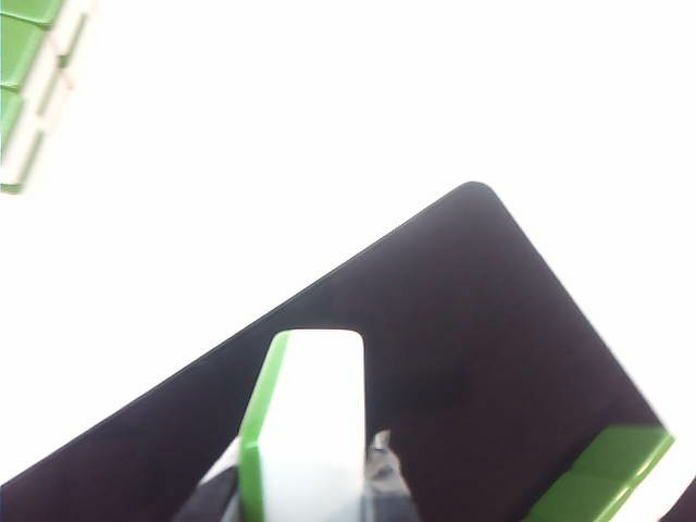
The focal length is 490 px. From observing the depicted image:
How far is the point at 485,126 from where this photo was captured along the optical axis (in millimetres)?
301

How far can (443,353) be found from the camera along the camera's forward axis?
9.95 inches

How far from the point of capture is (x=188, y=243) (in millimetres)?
241

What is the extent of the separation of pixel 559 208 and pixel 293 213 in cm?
16.0

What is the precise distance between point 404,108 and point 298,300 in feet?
0.435

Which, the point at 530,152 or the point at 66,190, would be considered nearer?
the point at 66,190

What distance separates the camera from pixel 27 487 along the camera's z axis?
0.638 feet

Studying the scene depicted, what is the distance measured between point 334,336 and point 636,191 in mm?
271

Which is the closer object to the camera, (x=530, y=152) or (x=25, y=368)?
(x=25, y=368)

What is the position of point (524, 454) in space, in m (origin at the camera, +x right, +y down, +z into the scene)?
(0.084, 0.096, 0.249)

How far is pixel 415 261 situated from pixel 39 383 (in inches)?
7.15

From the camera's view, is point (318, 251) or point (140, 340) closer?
point (140, 340)

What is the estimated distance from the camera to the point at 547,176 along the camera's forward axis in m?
0.302

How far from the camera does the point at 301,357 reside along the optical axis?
118mm

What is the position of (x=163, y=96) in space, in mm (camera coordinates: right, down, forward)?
(-101, -87, 259)

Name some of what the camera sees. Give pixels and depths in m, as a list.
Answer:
- mahjong tile (308, 424): 0.098 m

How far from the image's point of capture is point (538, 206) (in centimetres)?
29.4

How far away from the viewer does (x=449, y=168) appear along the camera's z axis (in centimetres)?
28.7
